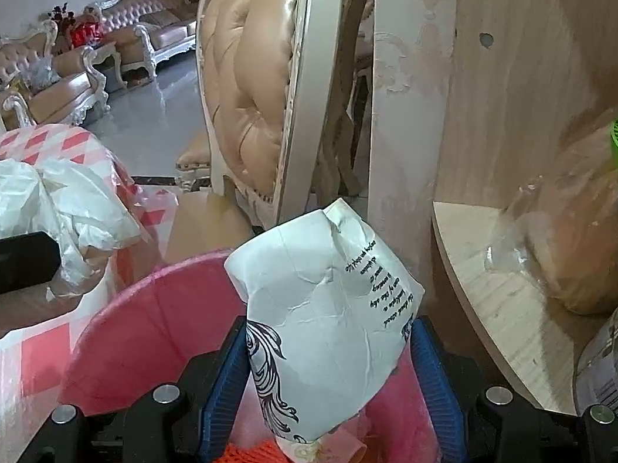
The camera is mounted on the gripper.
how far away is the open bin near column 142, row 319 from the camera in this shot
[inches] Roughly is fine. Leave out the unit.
10

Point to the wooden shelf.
column 493, row 289

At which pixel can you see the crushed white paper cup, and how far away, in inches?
column 329, row 319, 4in

